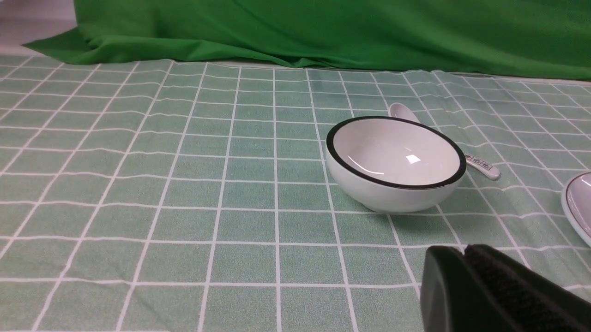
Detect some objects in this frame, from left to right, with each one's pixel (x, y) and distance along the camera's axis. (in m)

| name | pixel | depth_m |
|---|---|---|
| white bowl | [387, 164] | 0.376 |
| white spoon | [399, 110] | 0.473 |
| green cloth | [547, 38] | 0.640 |

